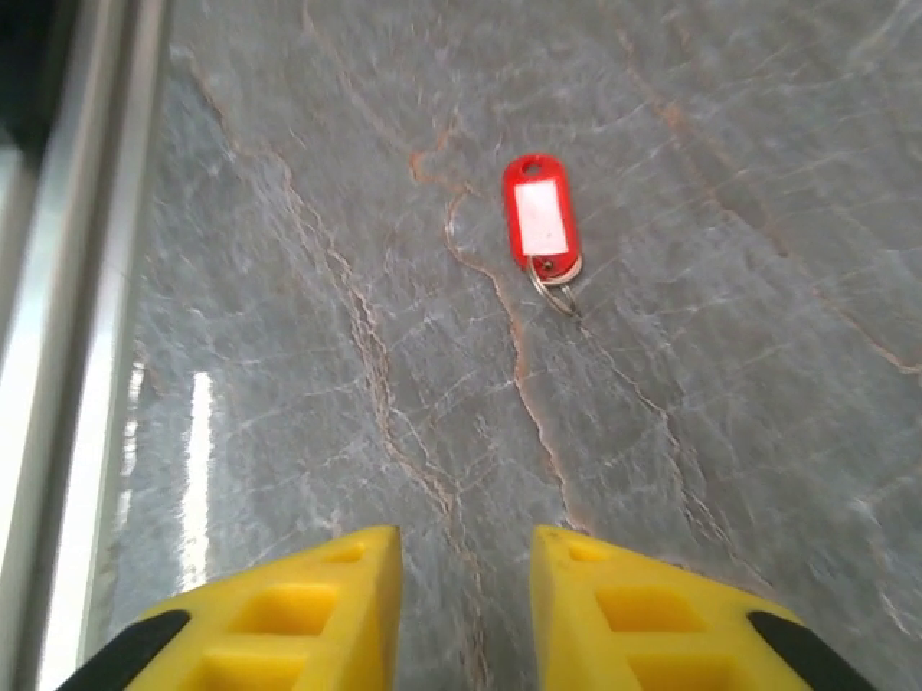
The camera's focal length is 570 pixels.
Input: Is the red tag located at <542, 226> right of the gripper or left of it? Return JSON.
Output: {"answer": "right"}
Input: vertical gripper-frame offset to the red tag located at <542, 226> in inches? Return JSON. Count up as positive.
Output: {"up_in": 1}
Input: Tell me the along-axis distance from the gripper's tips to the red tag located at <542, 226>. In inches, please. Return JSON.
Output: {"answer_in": 4}
